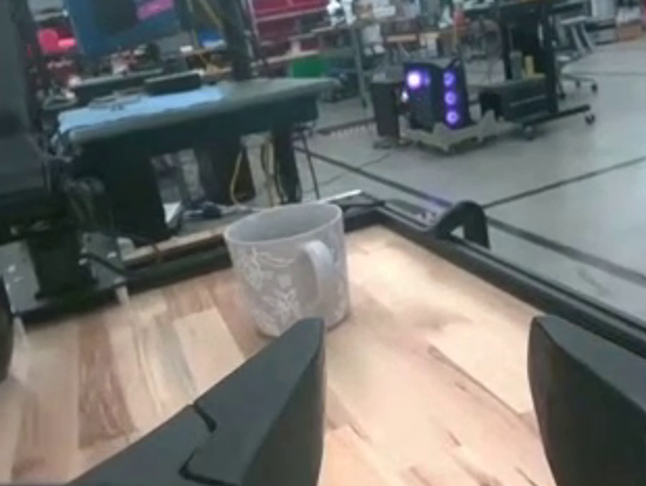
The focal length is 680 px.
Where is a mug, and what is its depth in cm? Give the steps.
Location: (284, 243)
Endpoints: (237, 278), (344, 259)
Size in the image = √((344 - 237)² + (278 - 259)²) = 109 px
Actual size ≈ 9.1 cm
Depth = focal length · actual size / size in the image = 680 · 9.1 / 109 = 56.8 cm
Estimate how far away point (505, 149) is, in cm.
452.6
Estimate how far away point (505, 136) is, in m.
4.834
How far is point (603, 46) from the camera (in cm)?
631.8
